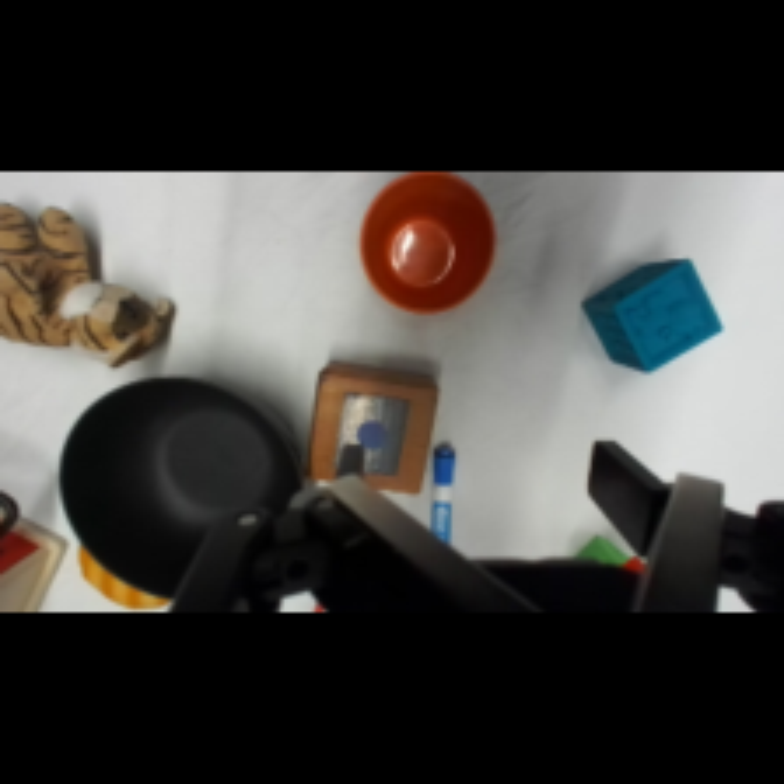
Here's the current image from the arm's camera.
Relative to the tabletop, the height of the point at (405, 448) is 0.04 meters.
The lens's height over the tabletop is 0.34 meters.
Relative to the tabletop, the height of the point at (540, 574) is 0.26 meters.
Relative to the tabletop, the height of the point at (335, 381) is 0.04 meters.
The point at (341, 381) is 0.04 meters above the tabletop.
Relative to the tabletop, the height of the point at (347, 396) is 0.04 meters.
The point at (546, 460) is 0.00 meters above the tabletop.
